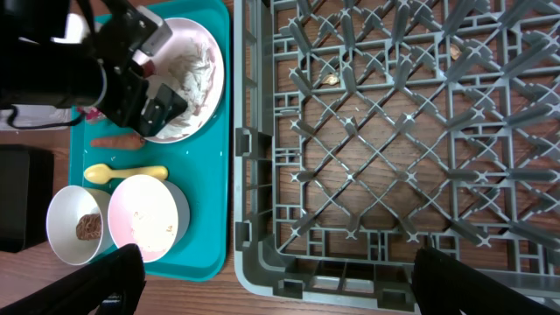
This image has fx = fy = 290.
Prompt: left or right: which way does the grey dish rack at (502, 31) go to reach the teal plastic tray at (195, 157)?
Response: left

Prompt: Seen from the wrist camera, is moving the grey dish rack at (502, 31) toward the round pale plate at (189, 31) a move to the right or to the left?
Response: left

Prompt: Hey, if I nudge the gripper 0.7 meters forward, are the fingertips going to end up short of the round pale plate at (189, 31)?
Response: no

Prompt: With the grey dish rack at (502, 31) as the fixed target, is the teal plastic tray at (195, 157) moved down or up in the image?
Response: up

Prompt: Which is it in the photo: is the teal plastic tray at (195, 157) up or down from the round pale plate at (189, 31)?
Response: down

